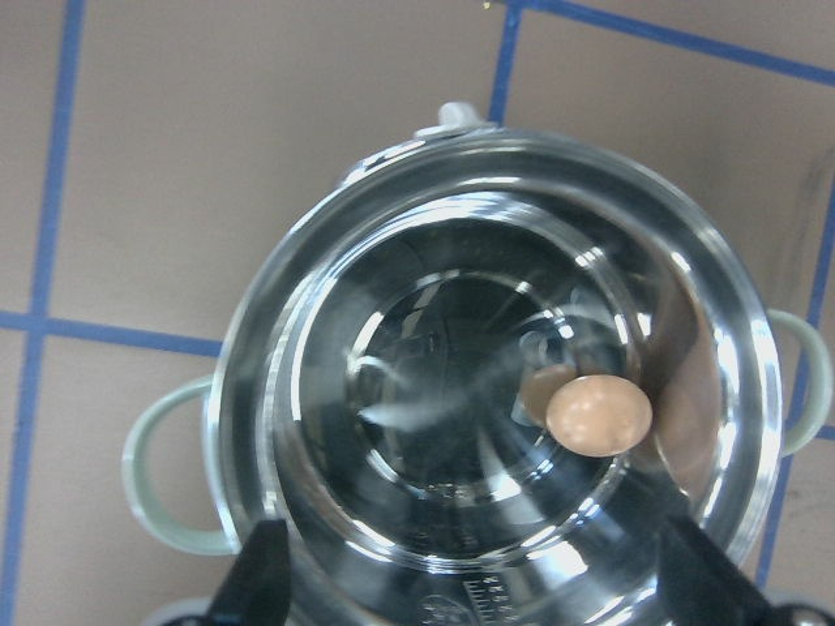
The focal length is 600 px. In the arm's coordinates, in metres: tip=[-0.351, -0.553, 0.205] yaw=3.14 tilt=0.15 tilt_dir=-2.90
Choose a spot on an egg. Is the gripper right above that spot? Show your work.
Egg: at (598, 414)
Where the gripper would land: (396, 398)
Error right in the picture ≈ 0.100 m
Error up in the picture ≈ -0.005 m
Picture right, in the arm's axes = (cos(yaw), sin(yaw)) = (cos(3.14), sin(3.14)) = (-1.000, 0.002)
Picture up, in the arm's axes = (-sin(yaw), cos(yaw)) = (-0.002, -1.000)
Move = error right · picture right + error up · picture up = 0.100 · (-1.000, 0.002) + (-0.005) · (-0.002, -1.000) = (-0.100, 0.005) m
Goal = tip + move = (-0.351, -0.553) + (-0.100, 0.005) = (-0.451, -0.548) m
Distance to move = √((-0.100)² + 0.005²) = 0.100 m
Lined up (within 0.02 m)? 0.100 ≥ 0.02, so no
